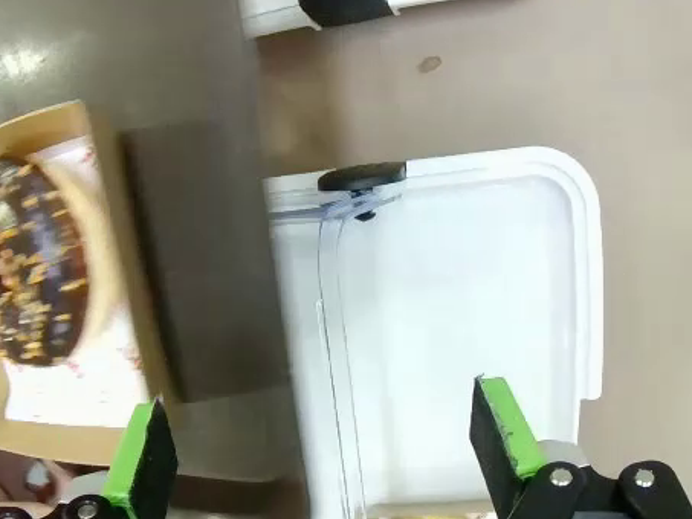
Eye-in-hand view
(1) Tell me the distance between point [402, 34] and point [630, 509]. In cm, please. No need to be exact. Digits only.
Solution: 35
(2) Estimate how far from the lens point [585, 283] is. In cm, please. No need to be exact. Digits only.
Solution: 35
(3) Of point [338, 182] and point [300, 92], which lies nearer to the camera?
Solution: point [338, 182]
